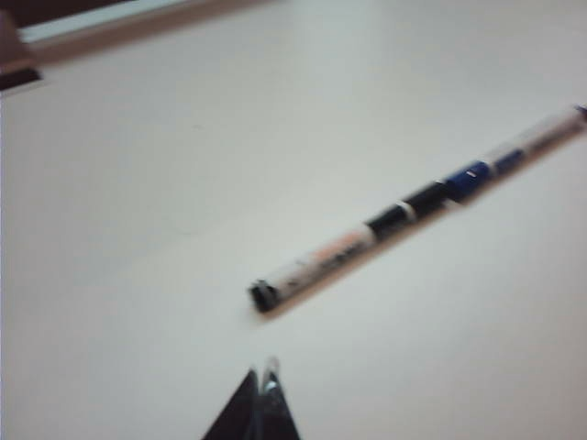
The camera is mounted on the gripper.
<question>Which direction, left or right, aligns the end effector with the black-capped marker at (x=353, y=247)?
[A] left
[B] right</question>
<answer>[B] right</answer>
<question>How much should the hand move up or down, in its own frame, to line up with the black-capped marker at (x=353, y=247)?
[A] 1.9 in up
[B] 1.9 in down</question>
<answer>[B] 1.9 in down</answer>
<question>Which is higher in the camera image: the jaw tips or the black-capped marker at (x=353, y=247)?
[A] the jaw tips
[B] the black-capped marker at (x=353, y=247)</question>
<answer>[B] the black-capped marker at (x=353, y=247)</answer>
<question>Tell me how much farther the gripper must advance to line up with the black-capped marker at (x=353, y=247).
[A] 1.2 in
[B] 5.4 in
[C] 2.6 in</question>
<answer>[B] 5.4 in</answer>
